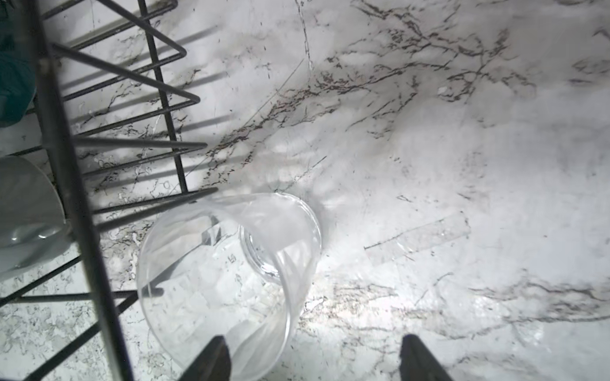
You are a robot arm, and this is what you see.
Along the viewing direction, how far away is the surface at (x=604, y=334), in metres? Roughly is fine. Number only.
0.14

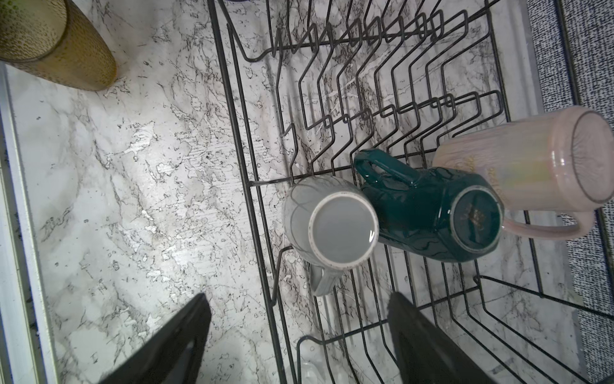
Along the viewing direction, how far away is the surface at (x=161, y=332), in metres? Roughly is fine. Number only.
0.07

